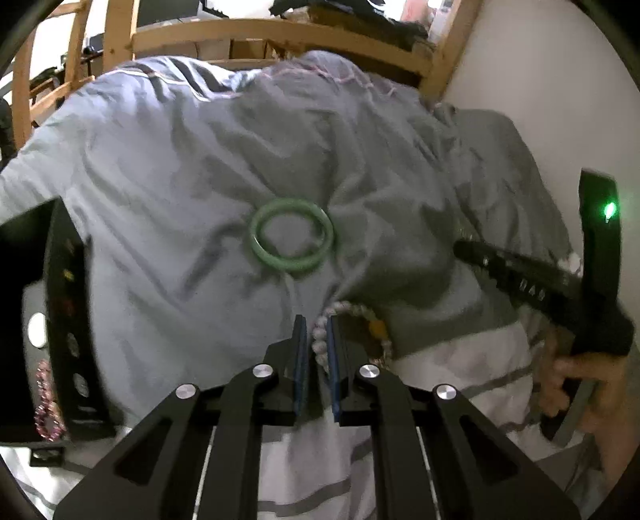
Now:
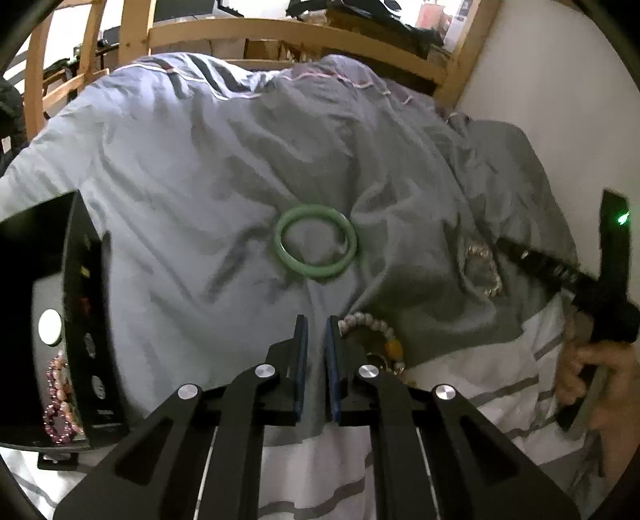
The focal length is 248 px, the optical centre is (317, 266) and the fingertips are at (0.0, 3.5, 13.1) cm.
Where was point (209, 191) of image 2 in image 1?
[187, 191]
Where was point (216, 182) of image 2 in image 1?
[194, 182]
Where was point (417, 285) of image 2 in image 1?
[399, 274]
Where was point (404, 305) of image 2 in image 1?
[386, 294]
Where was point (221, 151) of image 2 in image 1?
[199, 152]
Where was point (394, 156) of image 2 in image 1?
[374, 147]
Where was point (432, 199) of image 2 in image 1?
[413, 188]
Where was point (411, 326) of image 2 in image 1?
[395, 316]
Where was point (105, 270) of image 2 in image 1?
[87, 272]
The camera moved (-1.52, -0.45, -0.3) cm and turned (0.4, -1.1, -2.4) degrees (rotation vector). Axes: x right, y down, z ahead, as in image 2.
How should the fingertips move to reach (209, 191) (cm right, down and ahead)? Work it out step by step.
In image 1: (187, 191)
Lens distortion: too large to triangulate
Depth ≈ 21.7 cm
Right of the camera ≈ -10.6 cm
Down from the camera ≈ -7.4 cm
Offset = (right, down, depth) - fingertips = (-10.6, -7.4, 21.7) - (0.0, 3.5, 13.1) = (-10.6, -10.9, 8.6) cm
Is that point where the fingertips would close? no
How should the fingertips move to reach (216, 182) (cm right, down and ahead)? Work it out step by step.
In image 1: (194, 182)
Lens distortion: too large to triangulate
Depth ≈ 22.5 cm
Right of the camera ≈ -10.3 cm
Down from the camera ≈ -8.5 cm
Offset = (right, down, depth) - fingertips = (-10.3, -8.5, 22.5) - (0.0, 3.5, 13.1) = (-10.3, -12.0, 9.4) cm
Is that point where the fingertips would close? no
